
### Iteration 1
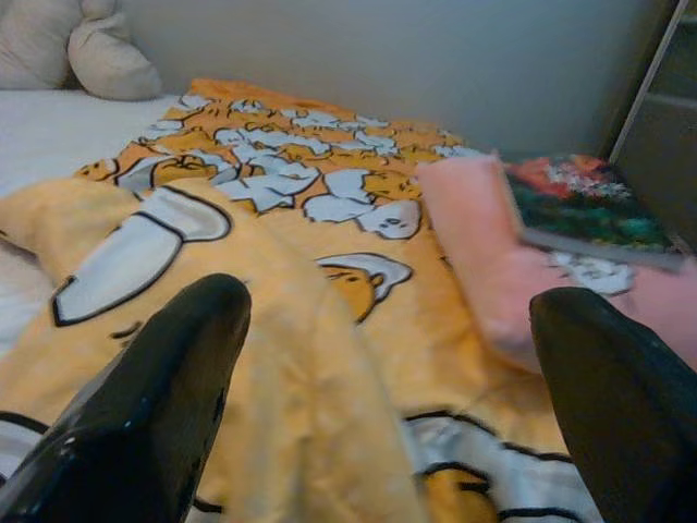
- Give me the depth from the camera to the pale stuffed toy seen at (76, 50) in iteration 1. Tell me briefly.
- Close to 1.109 m.
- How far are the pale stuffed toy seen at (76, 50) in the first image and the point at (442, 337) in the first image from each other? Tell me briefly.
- They're about 1.203 m apart.

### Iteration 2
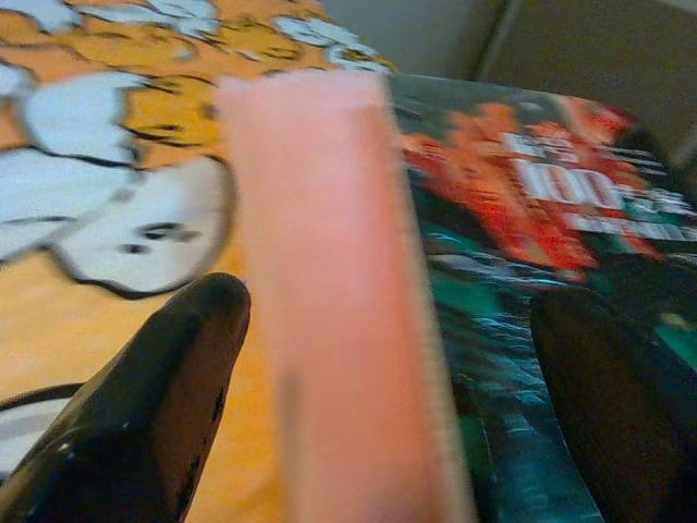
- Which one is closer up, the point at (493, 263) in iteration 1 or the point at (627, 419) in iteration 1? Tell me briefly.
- Looks like the point at (627, 419) in iteration 1.
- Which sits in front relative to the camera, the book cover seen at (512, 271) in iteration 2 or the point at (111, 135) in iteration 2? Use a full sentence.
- The nearer one is the book cover seen at (512, 271) in iteration 2.
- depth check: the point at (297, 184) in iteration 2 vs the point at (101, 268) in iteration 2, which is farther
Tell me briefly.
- I'd go with the point at (101, 268) in iteration 2.
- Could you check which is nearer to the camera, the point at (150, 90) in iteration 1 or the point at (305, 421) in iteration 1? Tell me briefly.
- the point at (305, 421) in iteration 1
